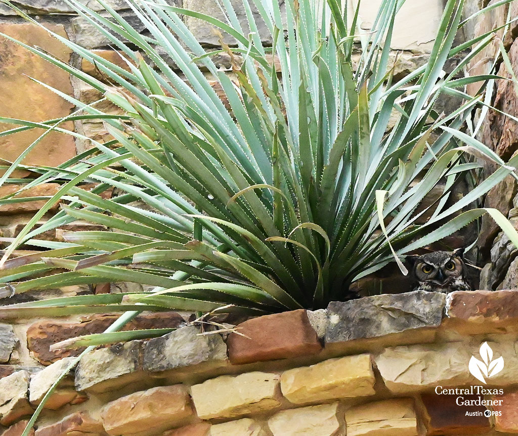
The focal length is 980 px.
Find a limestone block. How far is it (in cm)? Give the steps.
Pixel: (86, 327)
Opposite edges: (27, 343), (179, 314)
Span in pixels = √((179 − 27)² + (343 − 314)²) = 155 px
True span ≈ 49.4 cm
Depth = focal length × true span / span in pixels = 980 × 49.4 / 155 = 312.3 cm
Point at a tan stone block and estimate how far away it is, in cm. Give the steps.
Pixel: (329, 380)
Opposite edges: (281, 388), (373, 373)
Span in pixels = √((373 − 281)² + (388 − 373)²) = 93 px
True span ≈ 22.3 cm
Depth = focal length × true span / span in pixels = 980 × 22.3 / 93 = 235.0 cm
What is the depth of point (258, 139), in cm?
259.3
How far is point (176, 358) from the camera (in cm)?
246.5
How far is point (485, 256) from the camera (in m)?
2.962
